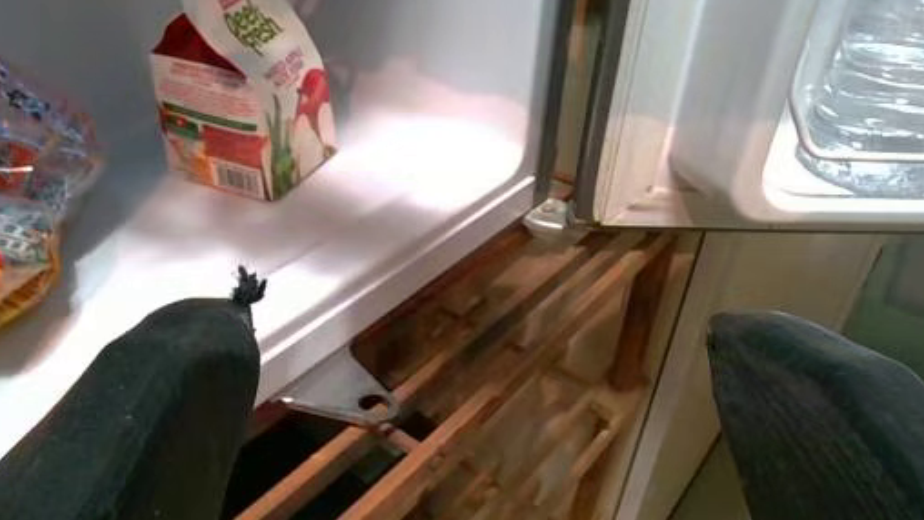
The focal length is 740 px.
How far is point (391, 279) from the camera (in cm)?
34.7
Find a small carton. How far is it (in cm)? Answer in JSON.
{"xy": [239, 77], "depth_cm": 33.4}
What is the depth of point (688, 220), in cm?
39.3
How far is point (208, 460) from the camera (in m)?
0.081
